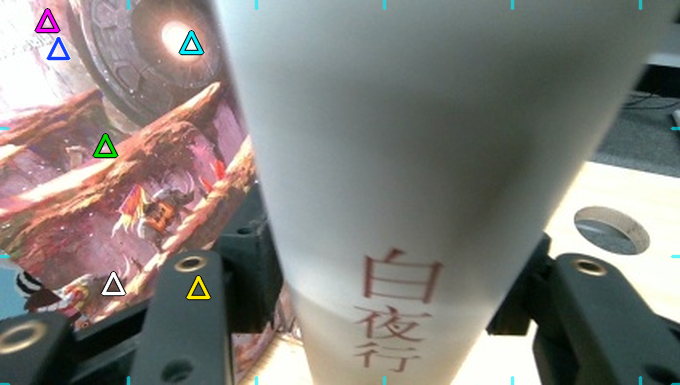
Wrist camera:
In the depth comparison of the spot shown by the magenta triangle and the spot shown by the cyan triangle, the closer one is the spot shown by the magenta triangle.
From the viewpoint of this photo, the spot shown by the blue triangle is 14.7 centimetres away.
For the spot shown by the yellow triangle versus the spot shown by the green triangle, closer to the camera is the spot shown by the yellow triangle.
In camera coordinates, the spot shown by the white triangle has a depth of 15.3 centimetres.
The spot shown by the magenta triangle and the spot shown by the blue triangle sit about 1.2 centimetres from each other.
